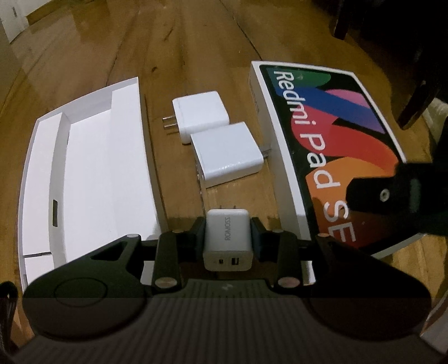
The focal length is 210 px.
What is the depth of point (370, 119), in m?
0.205
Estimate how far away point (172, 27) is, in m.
0.354
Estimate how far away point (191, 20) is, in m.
0.374
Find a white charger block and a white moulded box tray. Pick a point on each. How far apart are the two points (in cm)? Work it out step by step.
White charger block: pixel (227, 153), depth: about 18.8 cm
White moulded box tray: pixel (89, 188), depth: about 18.7 cm
Difference in the image plane: about 15.3 cm
Depth difference = 18.8 - 18.7 = 0.1 cm
Straight-line distance = sqrt(difference in the image plane^2 + depth difference^2) = sqrt(15.3^2 + 0.1^2) = 15.3 cm
